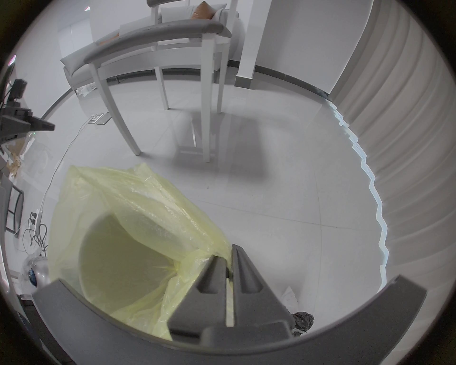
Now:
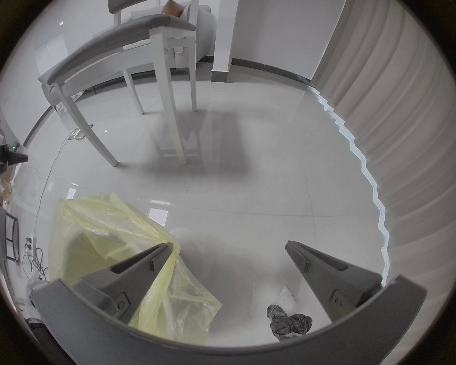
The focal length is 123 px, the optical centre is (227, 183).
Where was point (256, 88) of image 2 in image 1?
[277, 97]
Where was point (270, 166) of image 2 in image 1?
[286, 173]
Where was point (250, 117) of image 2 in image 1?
[270, 125]
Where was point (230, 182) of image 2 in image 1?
[248, 184]
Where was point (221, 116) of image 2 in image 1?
[243, 121]
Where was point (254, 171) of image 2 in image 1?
[271, 176]
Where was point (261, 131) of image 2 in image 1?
[279, 140]
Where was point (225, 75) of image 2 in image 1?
[249, 82]
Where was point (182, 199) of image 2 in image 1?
[202, 194]
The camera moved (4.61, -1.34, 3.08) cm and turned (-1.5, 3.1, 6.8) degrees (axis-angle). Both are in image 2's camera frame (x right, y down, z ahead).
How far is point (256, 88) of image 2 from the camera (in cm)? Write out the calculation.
In image 1: (277, 97)
Lens distortion: too large to triangulate
Depth by eye ≈ 87.6 cm
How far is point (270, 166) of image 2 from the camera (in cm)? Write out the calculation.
In image 1: (286, 173)
Lens distortion: small
Without the rotation = (286, 173) rotated by (1.5, -3.1, -6.8) degrees = (276, 164)
Disparity in x = 276 - 270 = 6 px, too small to triangulate
Depth by eye ≈ 50.4 cm
